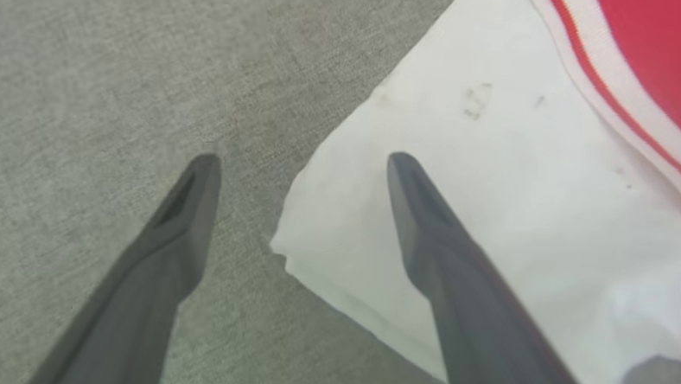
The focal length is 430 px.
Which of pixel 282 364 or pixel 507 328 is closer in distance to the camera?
pixel 507 328

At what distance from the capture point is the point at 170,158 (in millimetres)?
131

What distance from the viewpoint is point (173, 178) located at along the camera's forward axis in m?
0.131

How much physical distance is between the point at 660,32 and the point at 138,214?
176 millimetres

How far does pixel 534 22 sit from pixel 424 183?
3.33 inches

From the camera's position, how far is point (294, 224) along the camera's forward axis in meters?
0.132

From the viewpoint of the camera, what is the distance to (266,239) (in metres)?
0.131

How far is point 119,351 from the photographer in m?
0.064

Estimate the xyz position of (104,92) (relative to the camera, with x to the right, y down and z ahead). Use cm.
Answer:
(-7.8, -3.3, 13.2)

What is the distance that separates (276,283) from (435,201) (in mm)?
64

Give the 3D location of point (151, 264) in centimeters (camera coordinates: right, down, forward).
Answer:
(-3.3, 1.3, 7.4)

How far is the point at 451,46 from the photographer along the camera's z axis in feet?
0.447

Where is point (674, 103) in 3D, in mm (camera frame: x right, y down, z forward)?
(103, -27, 129)

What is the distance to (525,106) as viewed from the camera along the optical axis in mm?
136

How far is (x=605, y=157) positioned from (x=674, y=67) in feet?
0.119

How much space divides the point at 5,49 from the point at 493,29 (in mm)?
167

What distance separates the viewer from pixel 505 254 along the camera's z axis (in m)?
0.132

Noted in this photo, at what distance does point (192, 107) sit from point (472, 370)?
0.108m

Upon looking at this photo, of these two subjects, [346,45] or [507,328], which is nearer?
[507,328]

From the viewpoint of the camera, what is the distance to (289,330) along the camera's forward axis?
13.1 cm

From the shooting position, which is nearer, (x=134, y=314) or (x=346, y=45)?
(x=134, y=314)
